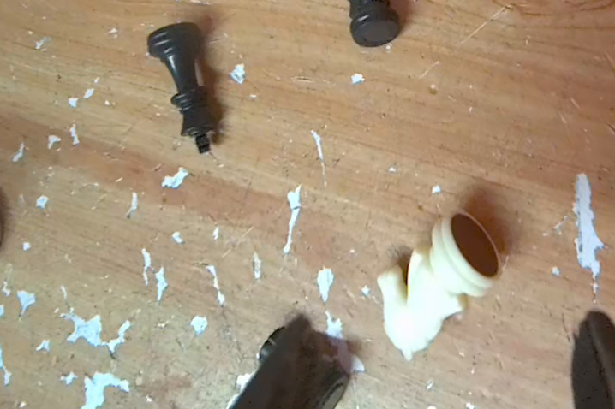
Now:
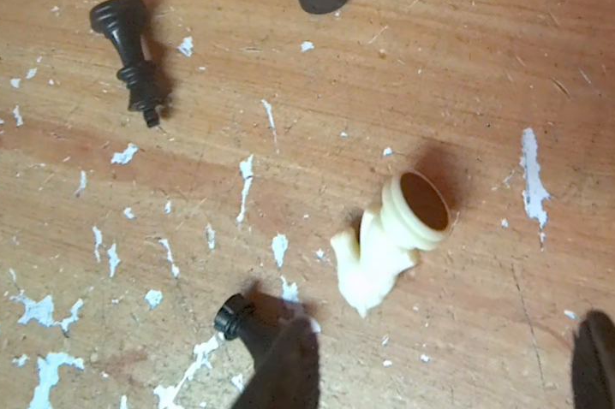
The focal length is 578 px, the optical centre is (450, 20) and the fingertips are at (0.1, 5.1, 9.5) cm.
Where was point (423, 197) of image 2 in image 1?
[471, 238]
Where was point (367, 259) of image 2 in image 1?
[414, 300]
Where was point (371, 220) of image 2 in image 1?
[420, 260]
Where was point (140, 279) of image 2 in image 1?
[186, 304]
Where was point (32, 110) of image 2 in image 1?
[87, 130]
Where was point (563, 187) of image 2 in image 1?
out of view
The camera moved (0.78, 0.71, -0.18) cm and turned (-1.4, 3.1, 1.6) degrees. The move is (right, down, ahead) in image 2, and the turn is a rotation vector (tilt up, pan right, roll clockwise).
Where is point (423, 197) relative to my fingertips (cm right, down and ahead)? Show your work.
Same point in image 1: (471, 238)
Lens distortion: small
With the camera's turn undone = (471, 238) rotated by (1.4, -3.1, -1.6) degrees = (445, 222)
Parallax in y = 222 - 197 = 25 px
Pixels from centre = 222 - 20 = 202 px
Depth = (focal length · move down - pixels from centre · move ahead) / parallax = (578 · 0.71 - 202 · (-0.18)) / 25 = (410.38 - (-36.36)) / 25 = 446.74 / 25 = 17.9 cm
Right of the camera ≈ -0.8 cm
Down from the camera ≈ 5.1 cm
From the fingertips = (right, down, depth) - fingertips = (-0.8, 5.1, 17.9) - (0.1, 5.1, 9.5) = (-0.9, 0.0, 8.4) cm
Is that point where the fingertips would close? no
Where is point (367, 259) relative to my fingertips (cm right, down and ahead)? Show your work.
Same point in image 1: (414, 300)
Lens distortion: small
With the camera's turn undone = (414, 300) rotated by (1.4, -3.1, -1.6) degrees = (391, 285)
Parallax in y = 285 - 259 = 26 px
Pixels from centre = 285 - 20 = 265 px
Depth = (focal length · move down - pixels from centre · move ahead) / parallax = (578 · 0.71 - 265 · (-0.18)) / 26 = (410.38 - (-47.7)) / 26 = 458.08 / 26 = 17.6 cm
Right of the camera ≈ -2.5 cm
Down from the camera ≈ 6.8 cm
From the fingertips = (right, down, depth) - fingertips = (-2.5, 6.8, 17.6) - (0.1, 5.1, 9.5) = (-2.6, 1.7, 8.1) cm
Is that point where the fingertips would close? no
